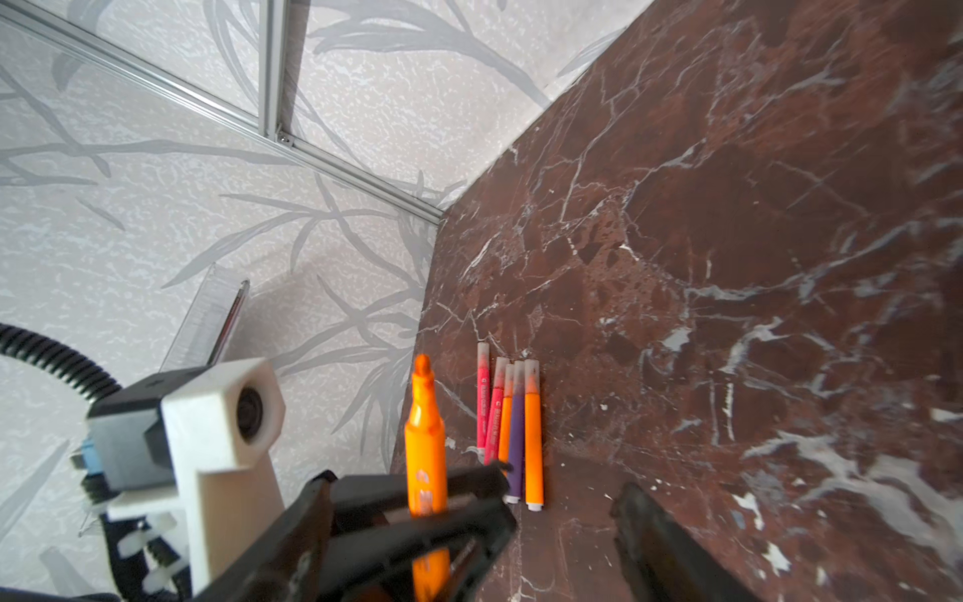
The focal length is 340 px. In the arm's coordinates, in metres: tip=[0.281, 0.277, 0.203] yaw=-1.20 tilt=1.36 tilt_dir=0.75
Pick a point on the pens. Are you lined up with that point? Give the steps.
Pens: at (505, 426)
Spot straight below the gripper: (790, 536)
Error right in the image ≈ -0.202 m
Error up in the image ≈ 0.112 m
Image right, in the arm's axes = (cos(yaw), sin(yaw)) = (cos(-1.20), sin(-1.20)) = (0.362, -0.932)
Image up, in the arm's axes = (-sin(yaw), cos(yaw)) = (0.932, 0.362)
Move = error right × image right + error up × image up = -0.202 × (0.362, -0.932) + 0.112 × (0.932, 0.362) = (0.031, 0.229) m
New position = tip + move = (0.281, 0.277) + (0.031, 0.229) = (0.312, 0.506) m
Distance to move = √(0.031² + 0.229²) = 0.231 m
Lined up (within 0.02 m)? 0.231 ≥ 0.02, so no
